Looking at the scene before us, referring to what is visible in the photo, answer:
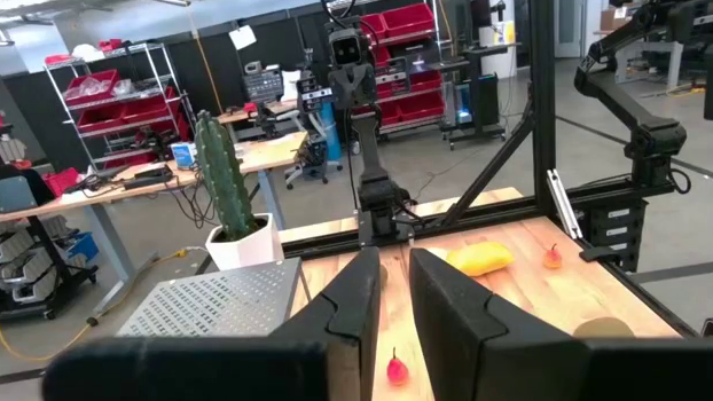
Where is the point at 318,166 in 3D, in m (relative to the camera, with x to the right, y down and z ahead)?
(-0.396, -0.349, 3.855)

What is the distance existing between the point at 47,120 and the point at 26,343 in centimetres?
343.4

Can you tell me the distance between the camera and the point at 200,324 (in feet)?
1.499

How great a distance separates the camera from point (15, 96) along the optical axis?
446.5cm

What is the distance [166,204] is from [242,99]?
61.94 inches

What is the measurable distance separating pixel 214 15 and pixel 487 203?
4684mm

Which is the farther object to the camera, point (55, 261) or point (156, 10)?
point (156, 10)

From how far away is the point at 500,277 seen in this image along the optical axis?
656 mm

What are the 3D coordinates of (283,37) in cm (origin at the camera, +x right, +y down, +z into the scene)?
(-88.8, -199.5, 453.8)

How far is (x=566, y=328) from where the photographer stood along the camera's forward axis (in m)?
0.521

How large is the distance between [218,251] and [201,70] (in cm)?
447.8

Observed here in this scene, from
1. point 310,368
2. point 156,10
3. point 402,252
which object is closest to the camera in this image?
point 310,368

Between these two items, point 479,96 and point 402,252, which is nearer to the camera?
point 402,252

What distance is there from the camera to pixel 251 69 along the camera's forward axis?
15.062 ft

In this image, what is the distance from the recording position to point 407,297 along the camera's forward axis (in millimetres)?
659

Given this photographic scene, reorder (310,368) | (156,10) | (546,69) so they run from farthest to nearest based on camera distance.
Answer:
(156,10) → (546,69) → (310,368)

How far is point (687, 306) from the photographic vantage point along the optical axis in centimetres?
152.3

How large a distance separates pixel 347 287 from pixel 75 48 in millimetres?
5807

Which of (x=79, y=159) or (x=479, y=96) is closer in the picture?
(x=479, y=96)

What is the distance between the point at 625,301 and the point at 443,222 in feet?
1.216

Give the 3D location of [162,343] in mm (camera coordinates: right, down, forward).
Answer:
(-19, 14, 36)

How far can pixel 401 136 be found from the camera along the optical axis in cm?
472.7

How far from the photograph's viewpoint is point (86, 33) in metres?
4.421
